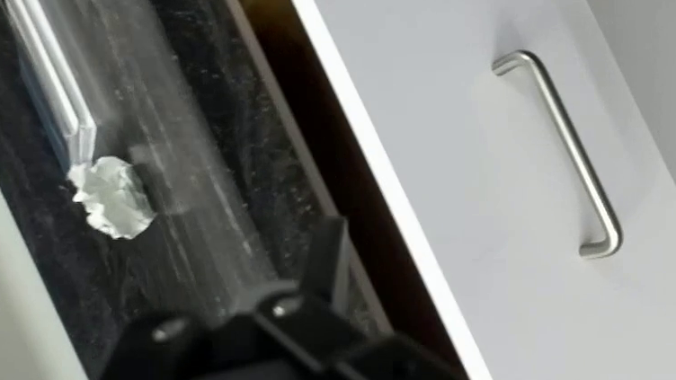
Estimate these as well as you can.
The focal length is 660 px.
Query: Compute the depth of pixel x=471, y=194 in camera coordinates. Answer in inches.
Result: 12.7 in
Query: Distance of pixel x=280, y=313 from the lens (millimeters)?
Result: 115 mm
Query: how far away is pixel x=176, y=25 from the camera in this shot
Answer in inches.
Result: 13.9 in
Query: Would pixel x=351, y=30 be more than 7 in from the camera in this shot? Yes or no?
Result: Yes
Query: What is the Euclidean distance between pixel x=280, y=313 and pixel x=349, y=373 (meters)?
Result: 0.026 m
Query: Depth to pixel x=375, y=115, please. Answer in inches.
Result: 12.3 in
